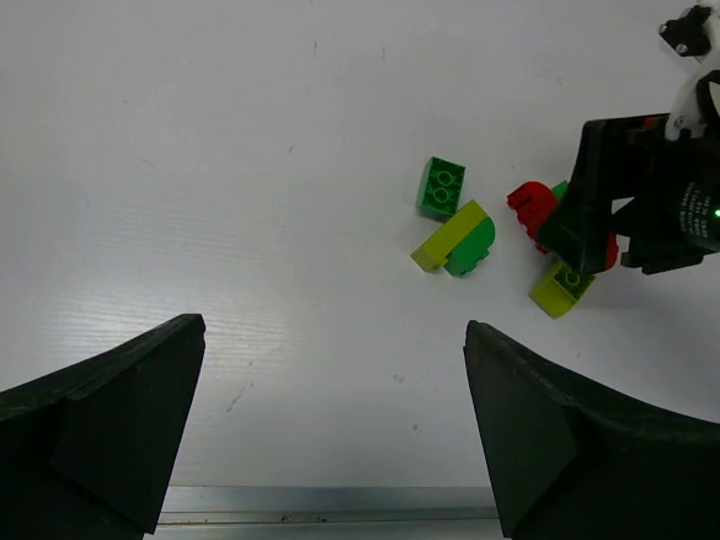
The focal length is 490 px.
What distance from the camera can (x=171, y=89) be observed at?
0.404 meters

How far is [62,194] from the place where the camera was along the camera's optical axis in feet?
1.208

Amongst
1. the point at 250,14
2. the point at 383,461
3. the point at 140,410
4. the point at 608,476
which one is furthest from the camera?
the point at 250,14

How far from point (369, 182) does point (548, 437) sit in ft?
1.151

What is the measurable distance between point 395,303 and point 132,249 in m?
0.213

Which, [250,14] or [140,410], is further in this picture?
[250,14]

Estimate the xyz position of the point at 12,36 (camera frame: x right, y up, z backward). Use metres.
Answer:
(-0.284, 0.191, -0.388)

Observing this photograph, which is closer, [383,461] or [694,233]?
[694,233]

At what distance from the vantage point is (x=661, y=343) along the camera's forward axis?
44.2 cm

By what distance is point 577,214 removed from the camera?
336 mm

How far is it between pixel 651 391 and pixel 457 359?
7.29 inches

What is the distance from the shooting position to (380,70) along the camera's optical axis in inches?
17.58

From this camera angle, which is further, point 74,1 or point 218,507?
point 74,1

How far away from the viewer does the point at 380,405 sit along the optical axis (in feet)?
1.253

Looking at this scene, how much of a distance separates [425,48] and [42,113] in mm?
337

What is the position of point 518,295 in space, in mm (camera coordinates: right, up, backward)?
(139, -23, -425)

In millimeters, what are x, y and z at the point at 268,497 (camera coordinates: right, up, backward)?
(-67, -169, -353)

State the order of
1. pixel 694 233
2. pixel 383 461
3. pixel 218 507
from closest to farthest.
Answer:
pixel 694 233 → pixel 218 507 → pixel 383 461

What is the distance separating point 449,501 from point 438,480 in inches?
0.73

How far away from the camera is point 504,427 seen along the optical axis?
111 mm

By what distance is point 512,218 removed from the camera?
44.0 centimetres

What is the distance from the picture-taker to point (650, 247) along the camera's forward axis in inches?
11.94

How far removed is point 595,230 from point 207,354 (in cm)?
28.8
